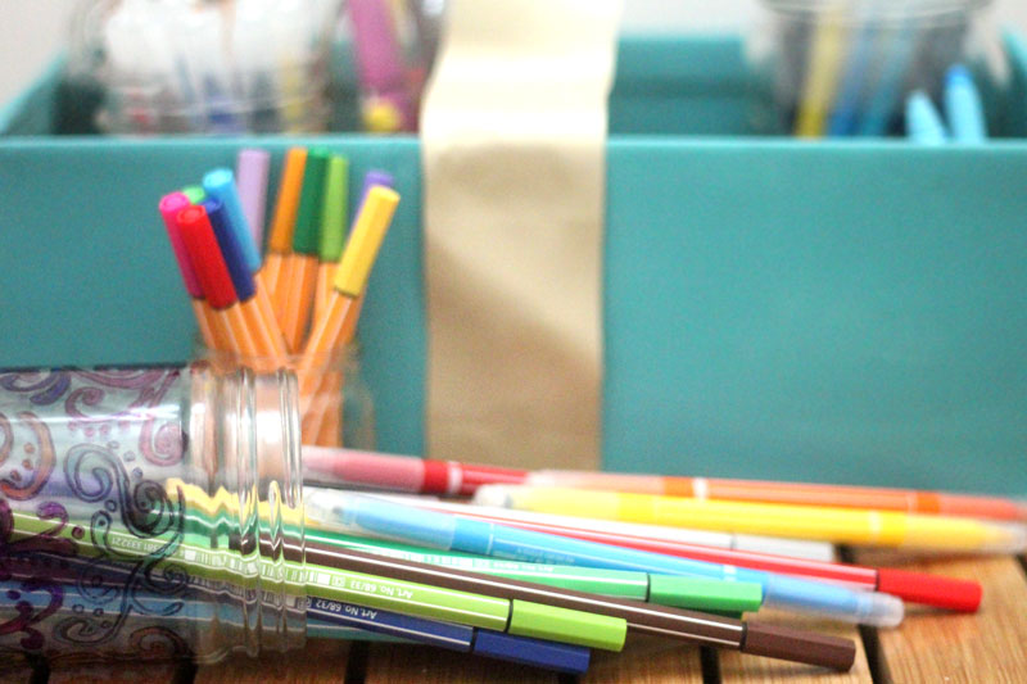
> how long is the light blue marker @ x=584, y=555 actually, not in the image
~6.1 in
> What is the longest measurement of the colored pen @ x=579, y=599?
~6.9 in
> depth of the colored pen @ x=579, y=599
~18.0 in
